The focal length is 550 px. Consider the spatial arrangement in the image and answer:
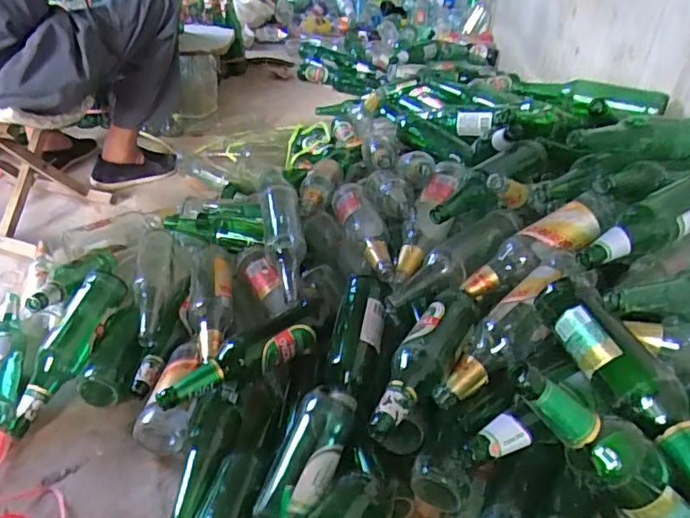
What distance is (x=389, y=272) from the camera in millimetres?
834

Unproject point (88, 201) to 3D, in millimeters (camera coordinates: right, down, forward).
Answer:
(-609, -137, 1265)

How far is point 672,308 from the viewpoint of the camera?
66.6 centimetres

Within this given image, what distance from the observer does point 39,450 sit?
0.73 m

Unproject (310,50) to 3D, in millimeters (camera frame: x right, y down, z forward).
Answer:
(-149, -887, 2340)

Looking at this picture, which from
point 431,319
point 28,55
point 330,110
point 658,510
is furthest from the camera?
point 330,110

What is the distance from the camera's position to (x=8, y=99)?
0.93 metres

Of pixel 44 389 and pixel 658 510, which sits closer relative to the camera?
pixel 658 510

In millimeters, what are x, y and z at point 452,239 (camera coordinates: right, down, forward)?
(169, -31, 888)

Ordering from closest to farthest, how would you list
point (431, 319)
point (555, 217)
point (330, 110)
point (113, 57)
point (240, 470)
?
point (240, 470), point (431, 319), point (555, 217), point (113, 57), point (330, 110)

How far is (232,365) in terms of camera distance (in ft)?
2.53

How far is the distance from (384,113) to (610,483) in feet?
4.75

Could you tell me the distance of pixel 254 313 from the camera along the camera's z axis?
3.124ft

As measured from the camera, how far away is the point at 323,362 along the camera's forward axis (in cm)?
79.2

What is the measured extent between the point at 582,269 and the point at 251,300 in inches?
20.38

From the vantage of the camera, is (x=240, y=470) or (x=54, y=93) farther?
(x=54, y=93)

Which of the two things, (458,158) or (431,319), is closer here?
(431,319)

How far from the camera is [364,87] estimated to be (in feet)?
7.38

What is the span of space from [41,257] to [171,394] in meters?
0.52

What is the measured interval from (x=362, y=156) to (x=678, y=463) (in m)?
0.92

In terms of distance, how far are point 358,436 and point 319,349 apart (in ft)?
0.44

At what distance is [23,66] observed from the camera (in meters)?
0.94

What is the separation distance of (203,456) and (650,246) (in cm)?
65.6
